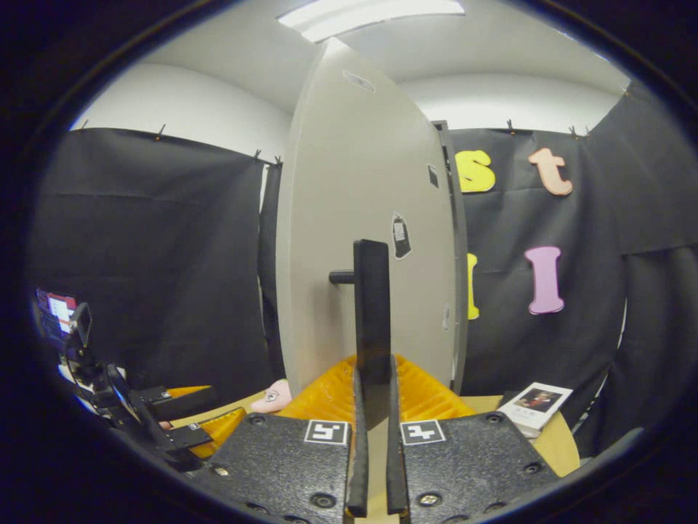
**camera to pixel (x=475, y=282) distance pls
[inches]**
31.6 in.

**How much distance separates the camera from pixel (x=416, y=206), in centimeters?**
27.4 cm.

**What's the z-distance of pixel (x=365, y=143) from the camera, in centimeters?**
19.9 cm.

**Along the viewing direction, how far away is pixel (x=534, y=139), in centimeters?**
66.8 cm.

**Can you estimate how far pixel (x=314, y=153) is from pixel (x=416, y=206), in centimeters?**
16.7 cm.

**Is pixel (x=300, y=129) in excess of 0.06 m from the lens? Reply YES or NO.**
YES.

